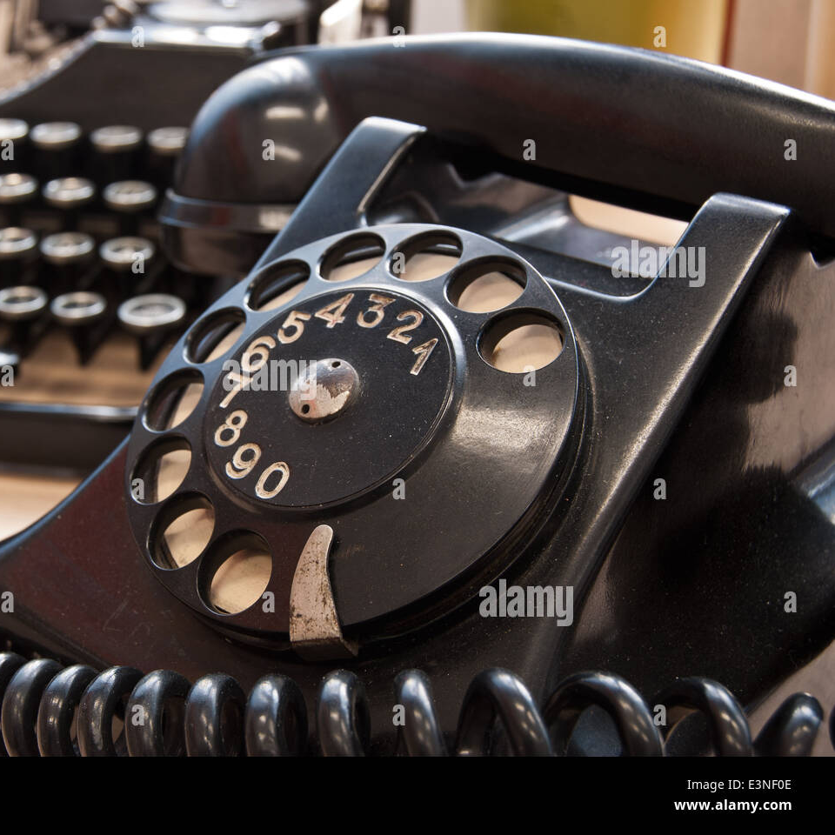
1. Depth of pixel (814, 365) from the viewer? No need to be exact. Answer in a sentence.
It's 0.27 m away.
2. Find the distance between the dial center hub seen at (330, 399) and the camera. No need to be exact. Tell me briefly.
About 0.26 m from the camera.
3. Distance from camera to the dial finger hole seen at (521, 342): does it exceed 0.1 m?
yes
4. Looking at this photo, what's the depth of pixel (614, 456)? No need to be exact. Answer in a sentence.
That's 0.25 m.
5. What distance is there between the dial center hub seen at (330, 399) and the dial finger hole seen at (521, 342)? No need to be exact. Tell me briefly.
Around 0.03 m, point to point.
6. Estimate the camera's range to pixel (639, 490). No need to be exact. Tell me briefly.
Approximately 0.25 m.
